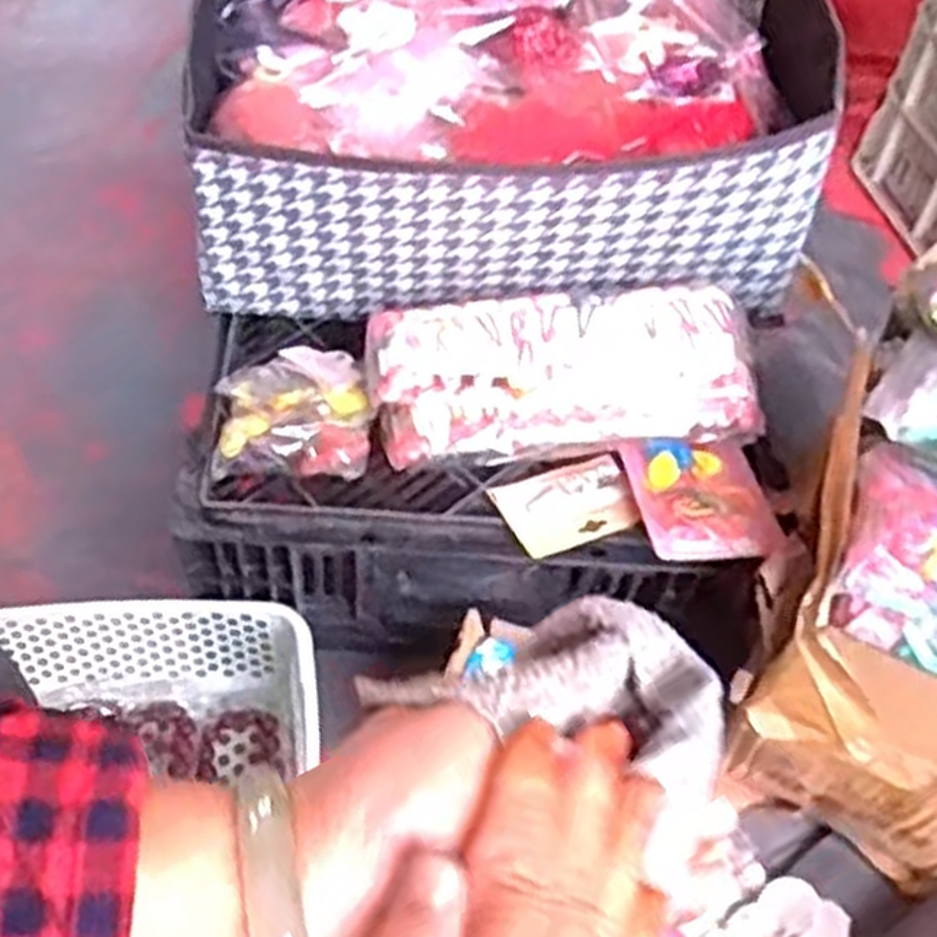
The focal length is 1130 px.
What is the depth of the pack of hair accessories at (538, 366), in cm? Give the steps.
Edge pixels: (368, 393), (753, 361)
Actual size ≈ 24.0 cm
Size in the image = √((753 − 368)² + (393 − 361)²) = 386 px
Distance from the camera = focal length × actual size ÷ size in the image = 1130 × 24.0 ÷ 386 = 70.3 cm
